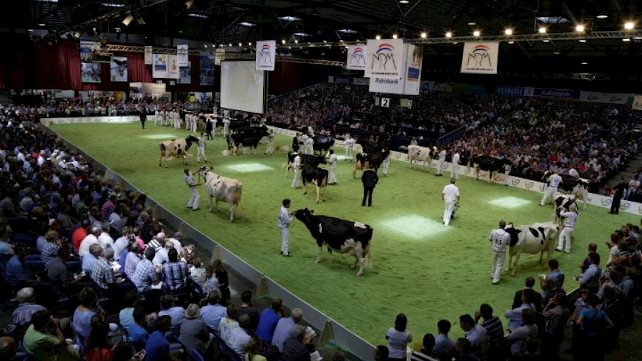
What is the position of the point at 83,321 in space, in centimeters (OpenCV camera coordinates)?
(-285, 168, 566)

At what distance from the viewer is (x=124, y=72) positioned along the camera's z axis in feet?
131

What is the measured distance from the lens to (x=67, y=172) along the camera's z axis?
12812 mm

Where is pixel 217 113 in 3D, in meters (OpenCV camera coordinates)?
(-8.32, -5.36, 38.06)

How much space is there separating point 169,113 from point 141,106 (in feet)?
20.5

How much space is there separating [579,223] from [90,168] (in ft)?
50.0

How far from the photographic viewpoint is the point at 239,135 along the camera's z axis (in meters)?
22.6

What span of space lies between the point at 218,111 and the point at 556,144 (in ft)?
82.8

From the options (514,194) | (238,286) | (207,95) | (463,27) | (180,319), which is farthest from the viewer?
(207,95)

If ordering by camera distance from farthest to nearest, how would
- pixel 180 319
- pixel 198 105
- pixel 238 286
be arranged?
pixel 198 105, pixel 238 286, pixel 180 319

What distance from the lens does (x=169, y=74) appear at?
30641 millimetres

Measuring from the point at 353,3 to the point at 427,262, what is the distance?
18.9 meters

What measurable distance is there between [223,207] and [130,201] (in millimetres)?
3771

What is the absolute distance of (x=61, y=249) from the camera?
6992mm

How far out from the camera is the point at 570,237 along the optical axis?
42.0 feet

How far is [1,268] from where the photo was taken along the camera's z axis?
730 cm

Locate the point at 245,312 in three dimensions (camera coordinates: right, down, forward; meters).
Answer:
(-1.03, 1.80, 6.43)

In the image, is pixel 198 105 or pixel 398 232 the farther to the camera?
pixel 198 105

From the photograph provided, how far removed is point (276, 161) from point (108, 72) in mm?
24645

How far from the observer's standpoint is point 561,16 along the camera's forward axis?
2016 cm

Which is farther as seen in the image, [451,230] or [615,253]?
[451,230]

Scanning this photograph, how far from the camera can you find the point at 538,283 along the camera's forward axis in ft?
33.5

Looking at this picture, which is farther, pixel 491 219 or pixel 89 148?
pixel 89 148
